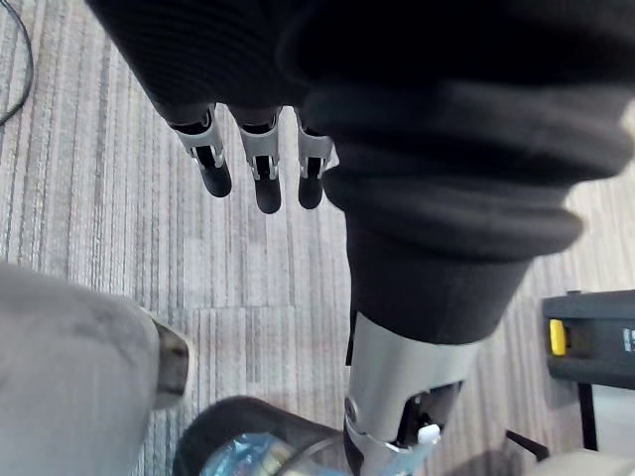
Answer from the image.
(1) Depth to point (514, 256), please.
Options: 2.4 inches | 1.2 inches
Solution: 2.4 inches
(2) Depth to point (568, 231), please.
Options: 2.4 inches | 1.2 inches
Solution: 2.4 inches
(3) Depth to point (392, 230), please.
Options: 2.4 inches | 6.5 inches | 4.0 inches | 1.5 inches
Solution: 2.4 inches
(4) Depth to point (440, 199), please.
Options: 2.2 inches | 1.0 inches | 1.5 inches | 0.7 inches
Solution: 2.2 inches
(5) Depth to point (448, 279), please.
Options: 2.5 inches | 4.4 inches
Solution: 2.5 inches
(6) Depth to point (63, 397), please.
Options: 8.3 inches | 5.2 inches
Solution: 5.2 inches
